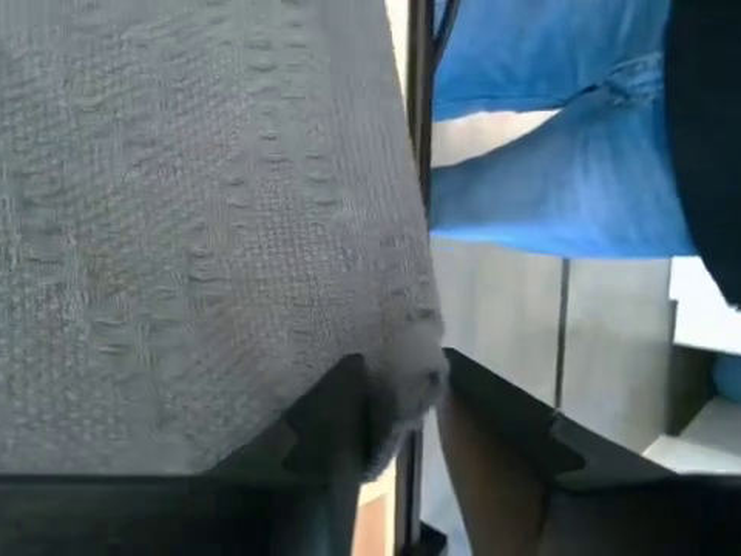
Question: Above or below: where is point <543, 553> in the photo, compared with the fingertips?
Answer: Below

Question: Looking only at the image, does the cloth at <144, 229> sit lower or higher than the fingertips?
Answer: Higher

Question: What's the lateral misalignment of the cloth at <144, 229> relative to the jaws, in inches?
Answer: Left 2.3 in

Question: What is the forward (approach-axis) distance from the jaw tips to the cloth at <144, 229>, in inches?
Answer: 0.6 in

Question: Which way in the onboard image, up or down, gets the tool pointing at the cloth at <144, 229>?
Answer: Up

